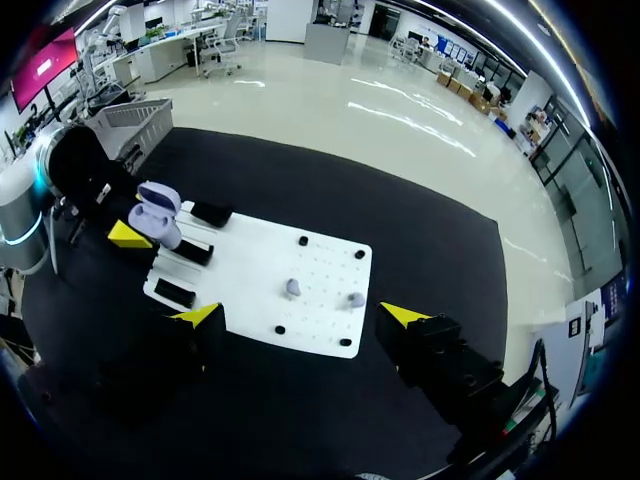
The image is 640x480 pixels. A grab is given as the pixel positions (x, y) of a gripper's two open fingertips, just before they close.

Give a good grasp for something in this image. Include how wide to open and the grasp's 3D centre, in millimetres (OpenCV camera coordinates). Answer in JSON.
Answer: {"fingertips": [[334, 294], [370, 310]], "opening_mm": 52, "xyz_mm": [56, 86, 250]}

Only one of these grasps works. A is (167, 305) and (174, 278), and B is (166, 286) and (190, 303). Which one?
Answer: A

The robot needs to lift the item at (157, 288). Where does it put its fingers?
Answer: [[173, 310], [182, 279]]

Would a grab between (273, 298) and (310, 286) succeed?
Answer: Yes

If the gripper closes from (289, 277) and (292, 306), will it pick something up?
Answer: Yes

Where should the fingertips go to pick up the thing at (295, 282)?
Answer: [[277, 295], [305, 288]]

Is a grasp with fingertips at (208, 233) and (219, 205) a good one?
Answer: Yes

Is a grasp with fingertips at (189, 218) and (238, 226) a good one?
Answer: Yes

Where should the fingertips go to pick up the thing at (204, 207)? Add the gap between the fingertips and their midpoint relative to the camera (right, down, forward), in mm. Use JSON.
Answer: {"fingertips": [[206, 237], [223, 202]], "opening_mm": 61, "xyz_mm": [-130, -20, 277]}

